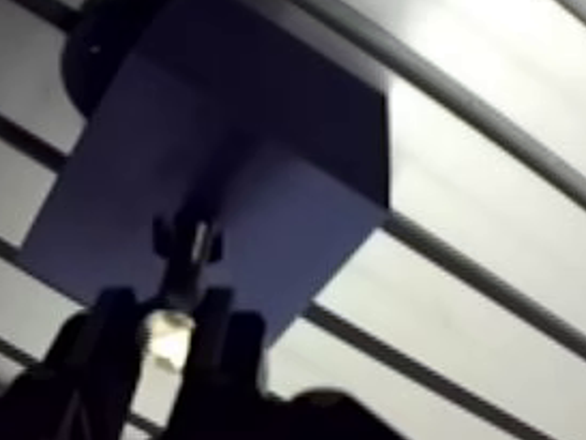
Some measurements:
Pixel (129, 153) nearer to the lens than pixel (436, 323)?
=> Yes
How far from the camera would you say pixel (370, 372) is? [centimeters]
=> 32.5 cm
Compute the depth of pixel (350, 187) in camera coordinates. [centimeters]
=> 20.0 cm
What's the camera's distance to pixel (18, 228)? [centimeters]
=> 30.3 cm
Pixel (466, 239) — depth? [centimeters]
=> 28.6 cm
